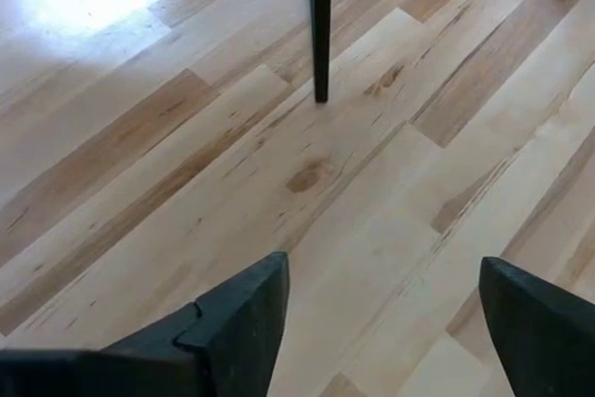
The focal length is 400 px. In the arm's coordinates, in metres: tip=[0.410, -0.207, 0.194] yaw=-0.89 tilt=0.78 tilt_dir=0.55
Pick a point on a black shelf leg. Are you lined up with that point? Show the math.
Black shelf leg: pixel (318, 42)
Where the gripper would land if lowered vertically: (336, 344)
Gap right in the image ≈ -0.022 m
Gap up in the image ≈ 0.192 m
Image right, in the arm's axes = (cos(yaw), sin(yaw)) = (cos(-0.89), sin(-0.89)) = (0.629, -0.777)
Image up, in the arm's axes = (-sin(yaw), cos(yaw)) = (0.777, 0.629)
Move = gap right × image right + gap up × image up = -0.022 × (0.629, -0.777) + 0.192 × (0.777, 0.629) = (0.135, 0.138) m
New position = tip + move = (0.410, -0.207) + (0.135, 0.138) = (0.545, -0.069) m
Length of the move = √(0.135² + 0.138²) = 0.193 m
Lined up (within 0.02 m)? 0.193 ≥ 0.02, so no
